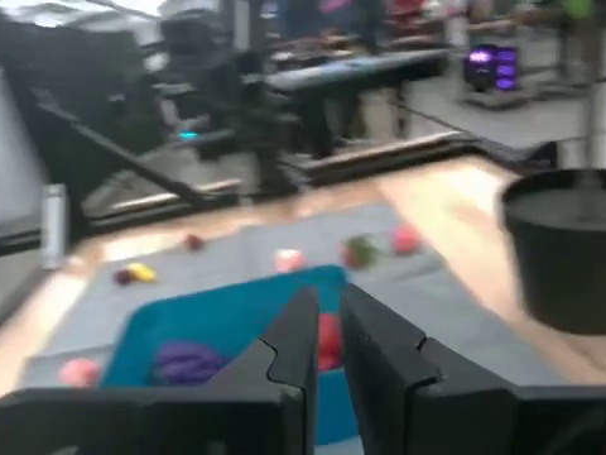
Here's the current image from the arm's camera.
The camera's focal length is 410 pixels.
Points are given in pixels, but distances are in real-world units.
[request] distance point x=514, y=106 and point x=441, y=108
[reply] 0.84 metres
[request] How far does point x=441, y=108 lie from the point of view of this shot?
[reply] 4.87 metres
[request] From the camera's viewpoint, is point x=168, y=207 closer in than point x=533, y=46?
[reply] Yes
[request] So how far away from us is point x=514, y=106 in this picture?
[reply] 4.23 metres
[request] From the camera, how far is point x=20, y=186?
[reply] 3.57 metres
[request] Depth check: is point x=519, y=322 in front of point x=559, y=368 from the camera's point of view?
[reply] No
